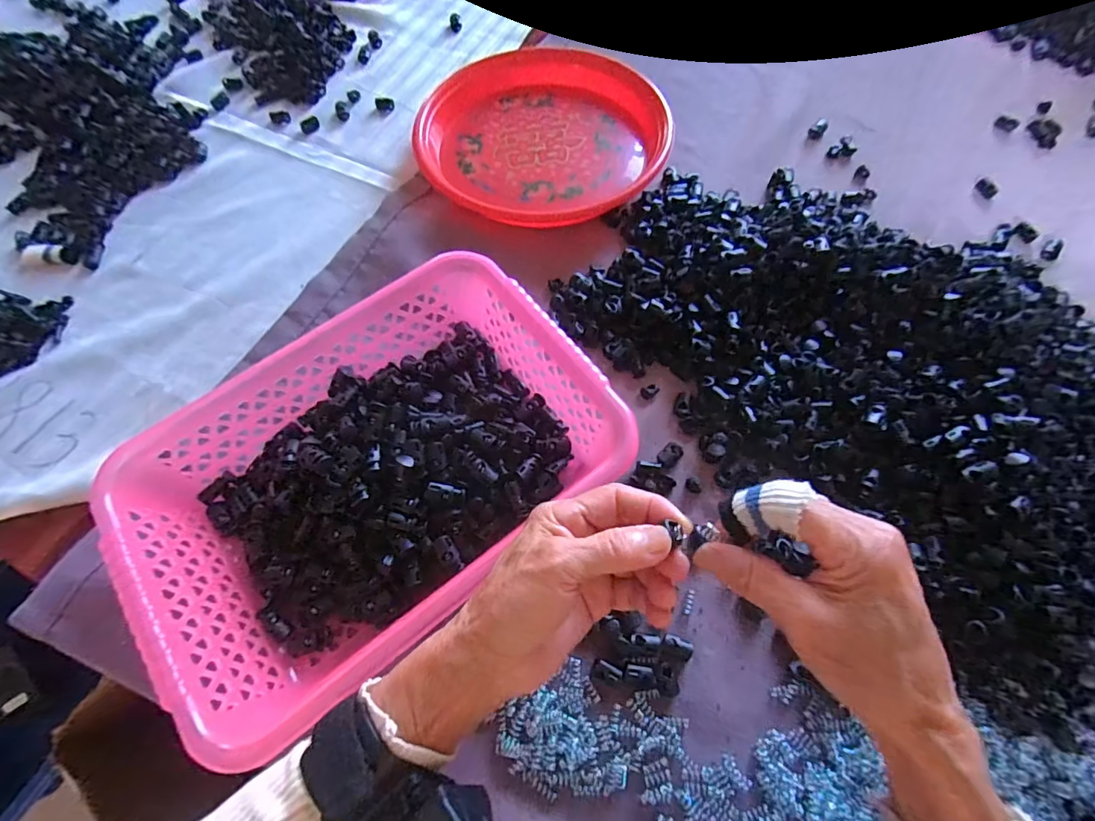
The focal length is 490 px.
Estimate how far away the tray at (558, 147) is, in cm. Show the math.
Edges: (411, 136), (673, 136)
Physical size ≈ 27.7 cm
Size in pixels = 673 − 411 = 262 px
Distance = focal length × physical size / size in pixels = 490 × 27.7 / 262 = 51.8 cm
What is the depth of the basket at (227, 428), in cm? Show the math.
Edges: (153, 693), (581, 348)
Physical size ≈ 39.3 cm
Size in pixels = √((581 − 153)² + (693 − 348)²) = 550 px
Distance = focal length × physical size / size in pixels = 490 × 39.3 / 550 = 35.0 cm
